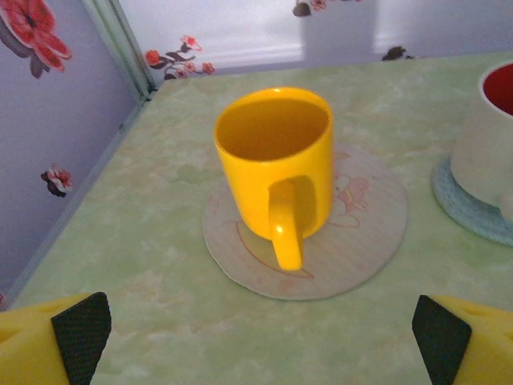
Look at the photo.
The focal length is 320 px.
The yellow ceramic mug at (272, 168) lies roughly 102 mm from the fingertips.
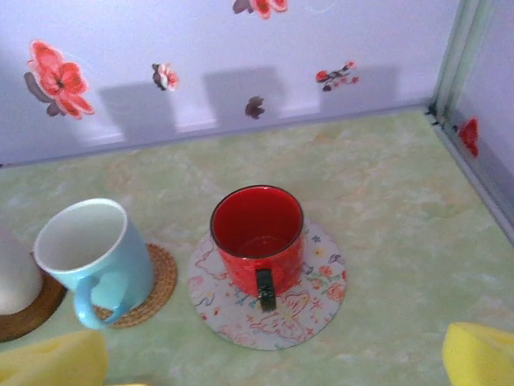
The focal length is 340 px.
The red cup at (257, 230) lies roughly 294 mm from the fingertips.
